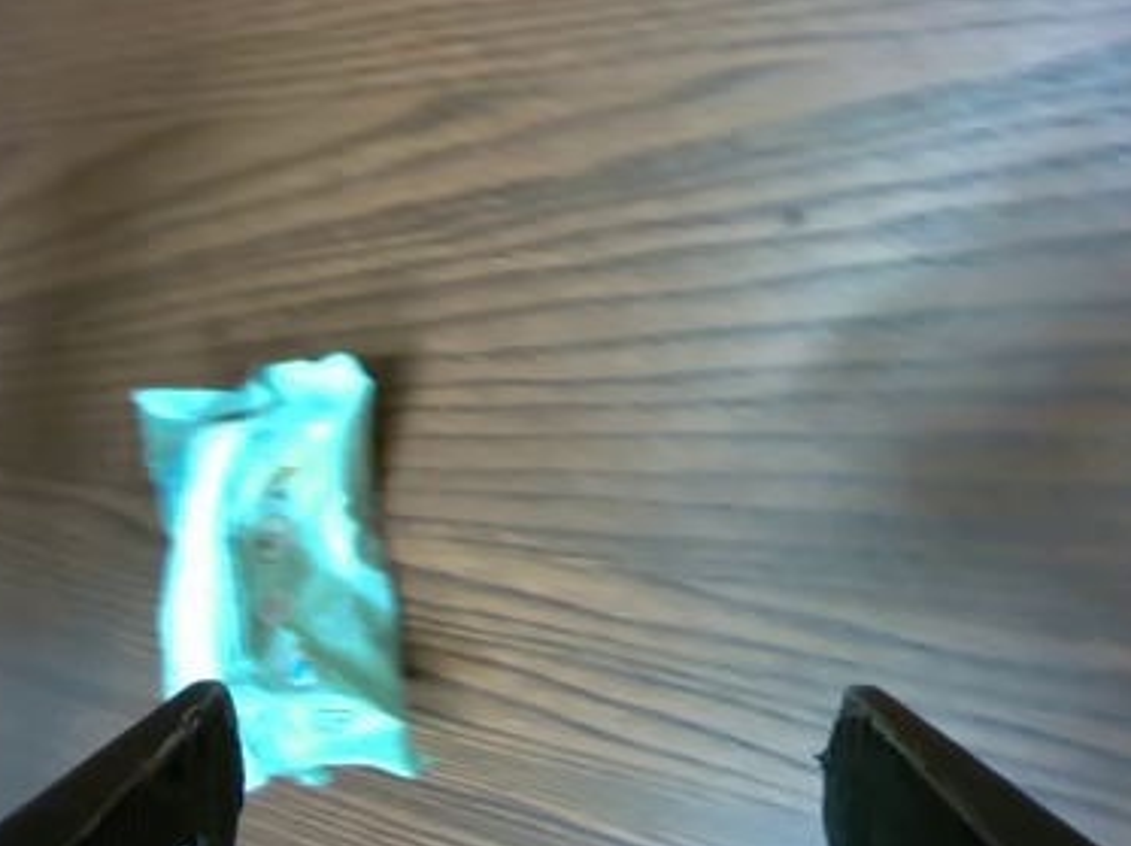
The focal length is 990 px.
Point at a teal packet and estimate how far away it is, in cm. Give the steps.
Location: (277, 595)
Opposite edges: (249, 380), (297, 778)
Span in pixels = √((297 - 249)² + (778 - 380)²) = 401 px
Real span ≈ 11.5 cm
Distance from the camera = focal length × real span / span in pixels = 990 × 11.5 / 401 = 28.4 cm
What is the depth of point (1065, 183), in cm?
19.2
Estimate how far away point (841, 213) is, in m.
0.212
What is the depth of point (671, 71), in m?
0.226
